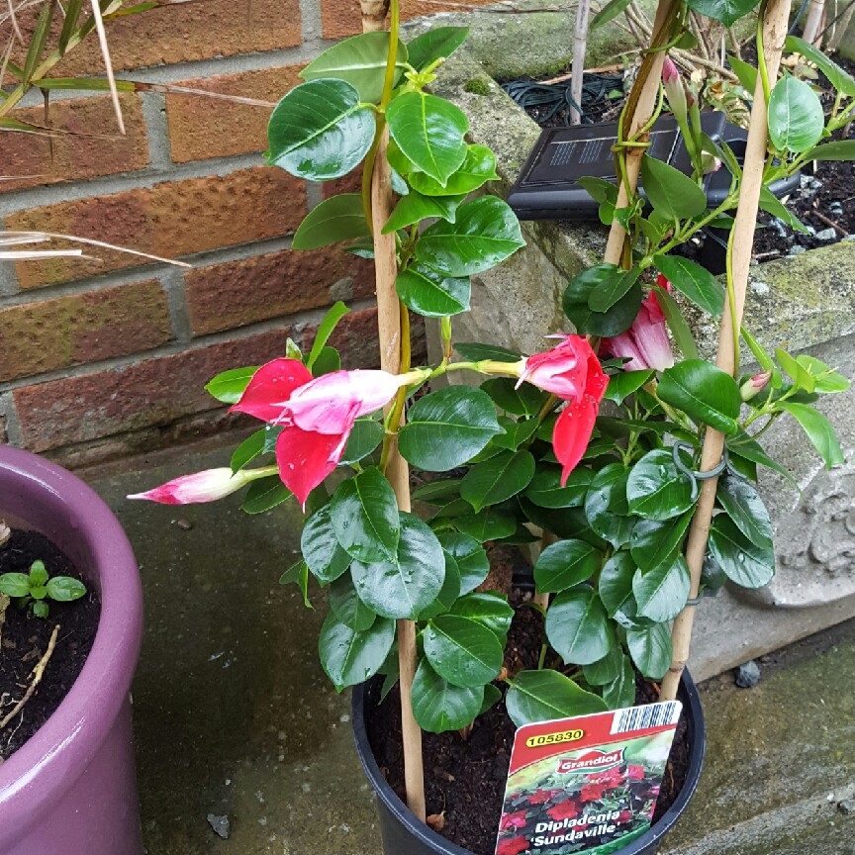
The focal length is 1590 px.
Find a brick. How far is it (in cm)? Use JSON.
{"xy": [166, 220], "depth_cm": 128.6}
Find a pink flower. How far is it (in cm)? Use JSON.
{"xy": [313, 416], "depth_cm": 65.4}
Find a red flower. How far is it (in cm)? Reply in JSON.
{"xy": [575, 389], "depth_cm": 70.0}
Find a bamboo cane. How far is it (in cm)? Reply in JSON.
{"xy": [394, 365], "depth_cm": 74.3}
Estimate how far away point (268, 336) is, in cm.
141.0
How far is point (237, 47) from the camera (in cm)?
123.3
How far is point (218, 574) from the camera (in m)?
1.32
